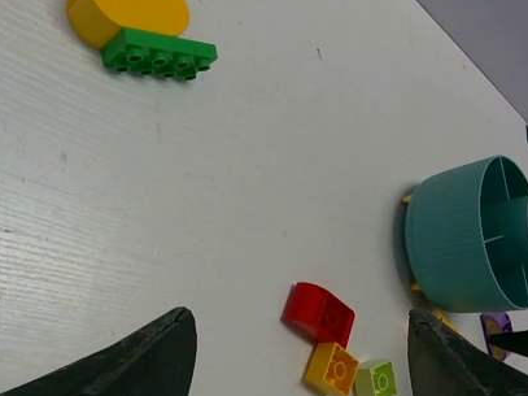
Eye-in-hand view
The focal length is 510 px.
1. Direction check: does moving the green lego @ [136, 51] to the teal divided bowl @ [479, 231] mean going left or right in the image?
right
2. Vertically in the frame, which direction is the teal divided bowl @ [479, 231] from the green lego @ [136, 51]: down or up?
down
